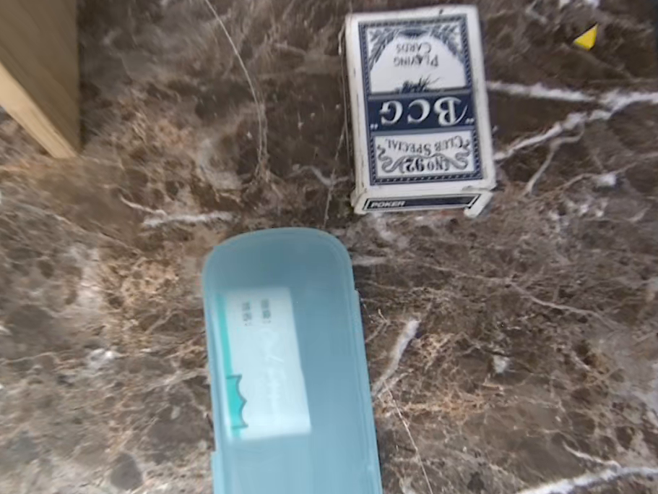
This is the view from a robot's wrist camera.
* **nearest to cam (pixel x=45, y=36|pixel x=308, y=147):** pixel x=45, y=36
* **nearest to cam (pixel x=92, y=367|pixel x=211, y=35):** pixel x=92, y=367
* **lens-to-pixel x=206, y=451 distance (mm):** 236
